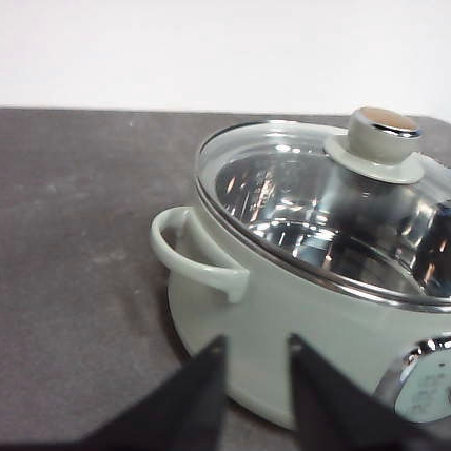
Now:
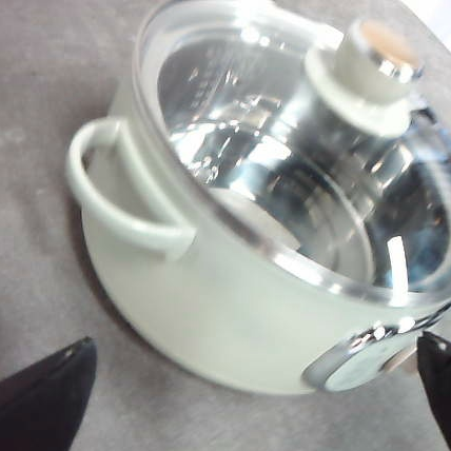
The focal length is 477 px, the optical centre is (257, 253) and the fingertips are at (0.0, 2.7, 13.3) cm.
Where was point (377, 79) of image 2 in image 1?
[383, 139]
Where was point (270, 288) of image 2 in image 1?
[318, 305]
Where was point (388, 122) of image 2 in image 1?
[405, 174]
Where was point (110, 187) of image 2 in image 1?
[184, 253]
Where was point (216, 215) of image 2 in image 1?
[266, 256]
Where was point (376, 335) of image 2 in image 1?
[427, 348]
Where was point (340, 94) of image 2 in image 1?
[359, 162]
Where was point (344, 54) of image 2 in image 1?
[352, 132]
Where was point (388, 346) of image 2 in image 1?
[444, 361]
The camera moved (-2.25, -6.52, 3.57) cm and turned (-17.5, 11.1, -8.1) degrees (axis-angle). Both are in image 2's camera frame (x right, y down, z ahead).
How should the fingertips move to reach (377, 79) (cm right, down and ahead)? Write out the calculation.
In image 1: (383, 139)
Lens distortion: small
Without the rotation = (383, 139) rotated by (17.5, -11.1, 8.1) degrees = (324, -10)
Parallax in y = -10 − 79 = -89 px
Pixels from centre = -10 − 253 = -263 px
Depth = (focal length × move down − pixels from centre × move ahead) ÷ parallax = (477 × (-6.52) − (-263) × 3.57) ÷ (-89) = (-3110.04 − (-938.91)) ÷ (-89) = -2171.13 ÷ (-89) = 24.4 cm
Right of the camera = (x − centre x) × depth ÷ focal length = (377 − 257) × 24.4 ÷ 477 = 6.1 cm
Down from the camera = (y − centre y) × depth ÷ focal length = (79 − 253) × 24.4 ÷ 477 = -8.9 cm
Offset = (right, down, depth) − fingertips = (6.1, -8.9, 24.4) − (0.0, 2.7, 13.3) = (6.1, -11.6, 11.1) cm
Would closing now pinch that exact spot? no
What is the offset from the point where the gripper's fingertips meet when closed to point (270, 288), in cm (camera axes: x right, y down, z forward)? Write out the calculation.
In image 1: (318, 305)
Lens distortion: small
Without the rotation = (318, 305) rotated by (17.5, -11.1, 8.1) degrees = (227, 160)
Parallax in y = 160 − 288 = -128 px
Pixels from centre = 160 − 253 = -93 px
Depth = (focal length × move down − pixels from centre × move ahead) ÷ parallax = (477 × (-6.52) − (-93) × 3.57) ÷ (-128) = (-3110.04 − (-332.01)) ÷ (-128) = -2778.03 ÷ (-128) = 21.7 cm
Right of the camera = (x − centre x) × depth ÷ focal length = (270 − 257) × 21.7 ÷ 477 = 0.6 cm
Down from the camera = (y − centre y) × depth ÷ focal length = (288 − 253) × 21.7 ÷ 477 = 1.6 cm
Offset = (right, down, depth) − fingertips = (0.6, 1.6, 21.7) − (0.0, 2.7, 13.3) = (0.6, -1.1, 8.4) cm
Would closing now pinch that exact spot? no
